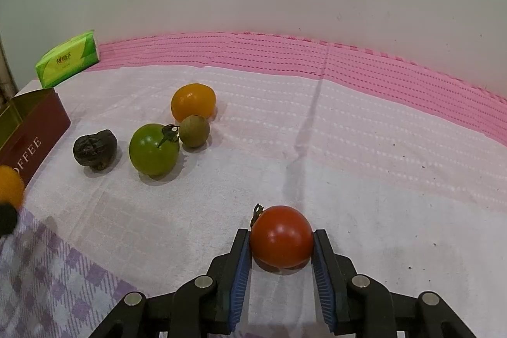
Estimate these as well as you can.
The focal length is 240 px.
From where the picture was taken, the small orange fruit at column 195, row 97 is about seventeen centimetres away.
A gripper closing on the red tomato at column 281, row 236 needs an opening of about three centimetres.
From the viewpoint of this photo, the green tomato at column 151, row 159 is fourteen centimetres away.
